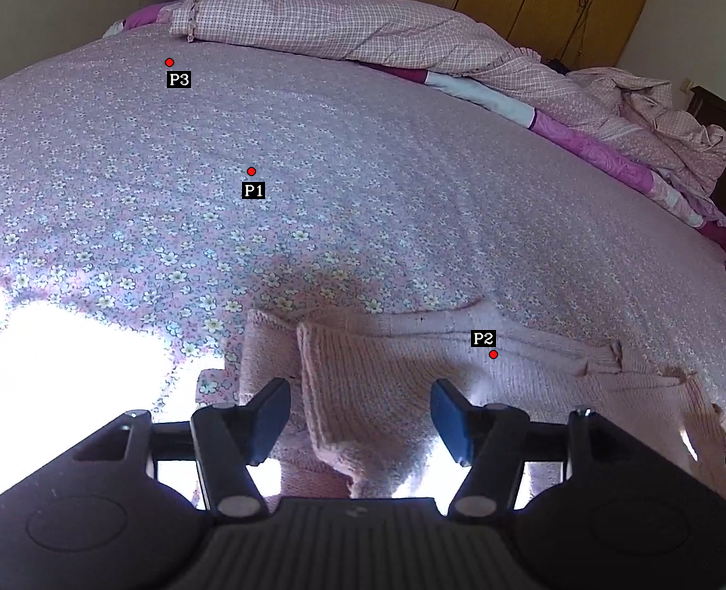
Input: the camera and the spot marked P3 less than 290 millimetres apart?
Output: nope
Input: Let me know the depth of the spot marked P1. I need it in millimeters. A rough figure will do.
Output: 341
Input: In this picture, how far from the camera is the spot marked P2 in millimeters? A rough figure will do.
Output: 269
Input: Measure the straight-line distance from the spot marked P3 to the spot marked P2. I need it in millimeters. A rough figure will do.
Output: 608
